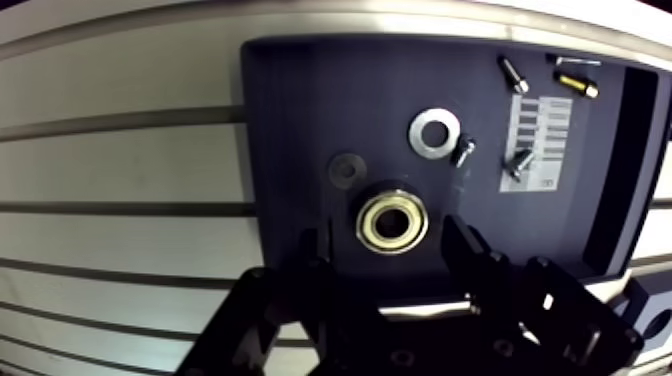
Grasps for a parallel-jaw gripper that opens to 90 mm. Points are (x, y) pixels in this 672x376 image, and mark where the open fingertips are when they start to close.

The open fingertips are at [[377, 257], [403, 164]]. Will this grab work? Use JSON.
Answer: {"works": true}

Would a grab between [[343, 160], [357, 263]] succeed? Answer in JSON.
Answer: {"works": false, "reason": "slips"}

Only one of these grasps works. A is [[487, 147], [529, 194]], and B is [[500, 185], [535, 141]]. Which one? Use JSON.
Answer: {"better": "A", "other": "slips"}

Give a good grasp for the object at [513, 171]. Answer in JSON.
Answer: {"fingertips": [[501, 145], [533, 180]]}

